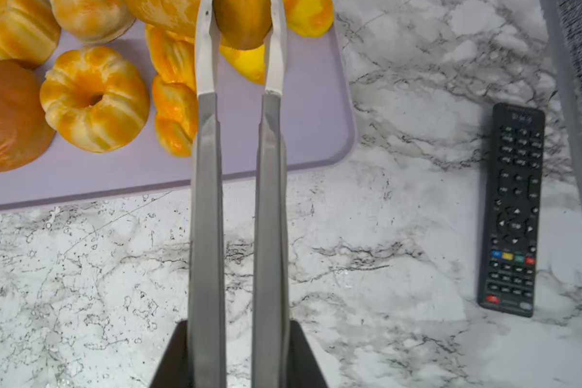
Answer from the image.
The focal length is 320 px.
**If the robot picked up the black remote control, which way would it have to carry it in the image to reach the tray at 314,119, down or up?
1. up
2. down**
1. up

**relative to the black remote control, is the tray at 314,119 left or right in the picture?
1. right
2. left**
2. left

